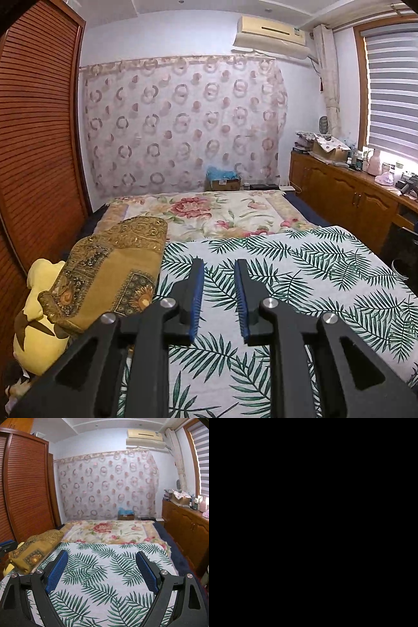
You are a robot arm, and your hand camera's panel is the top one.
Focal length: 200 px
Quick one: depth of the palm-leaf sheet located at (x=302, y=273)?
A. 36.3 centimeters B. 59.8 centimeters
A. 36.3 centimeters
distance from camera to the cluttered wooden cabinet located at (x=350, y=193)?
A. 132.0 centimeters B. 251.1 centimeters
A. 132.0 centimeters
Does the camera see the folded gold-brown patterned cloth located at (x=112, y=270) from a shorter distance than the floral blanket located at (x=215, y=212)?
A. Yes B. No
A. Yes
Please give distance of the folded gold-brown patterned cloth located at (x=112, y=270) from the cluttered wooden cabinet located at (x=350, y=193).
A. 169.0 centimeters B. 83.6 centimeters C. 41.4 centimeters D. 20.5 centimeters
A. 169.0 centimeters
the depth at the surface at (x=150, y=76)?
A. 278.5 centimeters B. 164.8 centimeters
B. 164.8 centimeters
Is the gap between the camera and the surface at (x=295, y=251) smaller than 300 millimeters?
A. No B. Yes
A. No
